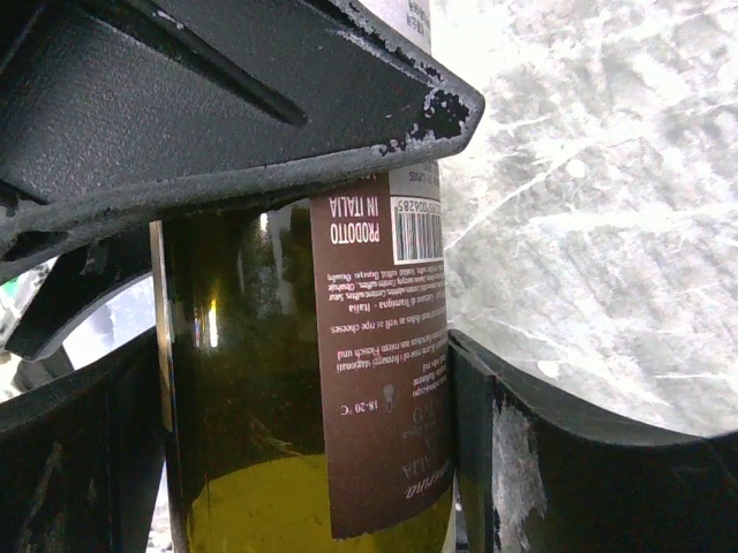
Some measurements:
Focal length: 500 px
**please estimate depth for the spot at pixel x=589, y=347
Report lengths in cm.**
approx. 26.1 centimetres

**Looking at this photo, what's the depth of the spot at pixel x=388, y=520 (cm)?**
approx. 9.9 centimetres

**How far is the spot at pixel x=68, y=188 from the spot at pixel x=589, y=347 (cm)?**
approx. 25.1 centimetres

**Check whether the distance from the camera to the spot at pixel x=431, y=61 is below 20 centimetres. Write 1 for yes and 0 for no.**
1

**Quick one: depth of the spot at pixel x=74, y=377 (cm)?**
approx. 9.7 centimetres

